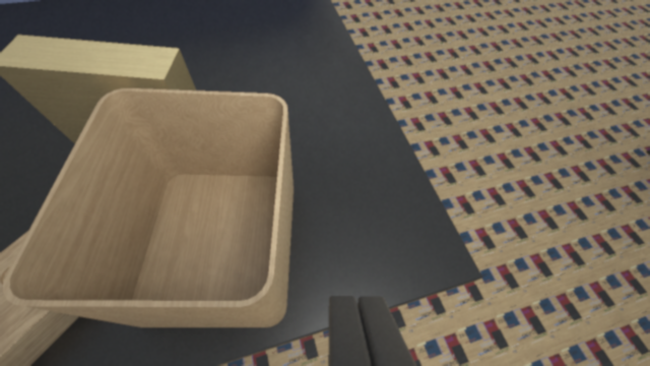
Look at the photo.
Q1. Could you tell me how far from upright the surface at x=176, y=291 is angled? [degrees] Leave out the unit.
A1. 90

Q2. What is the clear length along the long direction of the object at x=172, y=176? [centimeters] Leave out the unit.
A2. 22.0

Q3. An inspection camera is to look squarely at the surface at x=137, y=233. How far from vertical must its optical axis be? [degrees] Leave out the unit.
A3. 90

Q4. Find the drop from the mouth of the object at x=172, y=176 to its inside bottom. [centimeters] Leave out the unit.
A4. 17.6

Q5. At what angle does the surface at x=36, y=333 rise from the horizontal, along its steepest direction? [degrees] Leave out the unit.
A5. 90

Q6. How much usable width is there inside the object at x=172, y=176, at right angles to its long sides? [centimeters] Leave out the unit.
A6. 19.6

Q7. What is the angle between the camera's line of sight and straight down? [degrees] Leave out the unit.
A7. 31

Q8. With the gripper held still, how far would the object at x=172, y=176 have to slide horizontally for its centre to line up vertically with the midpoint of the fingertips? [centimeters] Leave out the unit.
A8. 20.1

